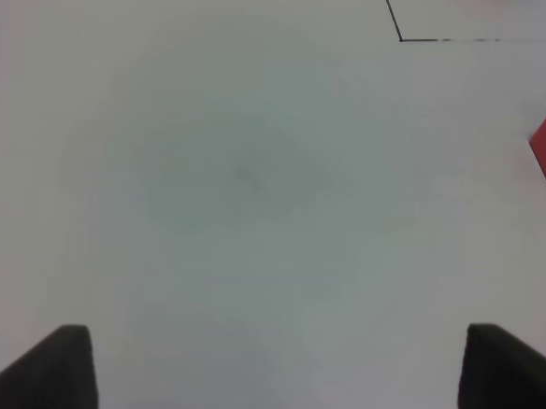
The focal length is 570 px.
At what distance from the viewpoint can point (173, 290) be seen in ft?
1.220

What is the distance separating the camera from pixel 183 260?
1.262ft

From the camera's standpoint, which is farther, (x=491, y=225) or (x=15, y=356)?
(x=491, y=225)

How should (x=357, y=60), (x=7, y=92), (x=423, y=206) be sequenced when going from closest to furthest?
(x=423, y=206) < (x=7, y=92) < (x=357, y=60)

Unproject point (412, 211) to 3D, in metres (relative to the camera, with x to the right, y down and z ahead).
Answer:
(0.102, 0.005, 0.420)

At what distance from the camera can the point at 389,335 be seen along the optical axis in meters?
0.366

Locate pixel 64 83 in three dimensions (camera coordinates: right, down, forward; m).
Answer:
(-0.171, -0.099, 0.464)

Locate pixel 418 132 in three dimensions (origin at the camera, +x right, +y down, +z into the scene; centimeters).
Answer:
(11.7, -5.9, 46.3)

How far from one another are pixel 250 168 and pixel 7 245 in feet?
0.580

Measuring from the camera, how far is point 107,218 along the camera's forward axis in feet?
1.307

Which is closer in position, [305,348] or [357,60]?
[305,348]

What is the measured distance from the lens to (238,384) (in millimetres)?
342

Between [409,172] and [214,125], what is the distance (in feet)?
0.513

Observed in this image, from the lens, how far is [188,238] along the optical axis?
0.394 metres

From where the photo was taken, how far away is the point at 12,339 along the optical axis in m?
0.347

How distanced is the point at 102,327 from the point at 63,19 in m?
0.296

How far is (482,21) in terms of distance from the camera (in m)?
0.545

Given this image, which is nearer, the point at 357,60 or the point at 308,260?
the point at 308,260

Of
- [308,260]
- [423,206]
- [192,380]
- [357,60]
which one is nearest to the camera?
[192,380]

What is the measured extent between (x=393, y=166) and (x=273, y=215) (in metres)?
0.105

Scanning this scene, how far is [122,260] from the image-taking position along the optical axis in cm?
38.1

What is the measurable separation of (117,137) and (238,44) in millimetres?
144

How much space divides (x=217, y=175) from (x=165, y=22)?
176 mm
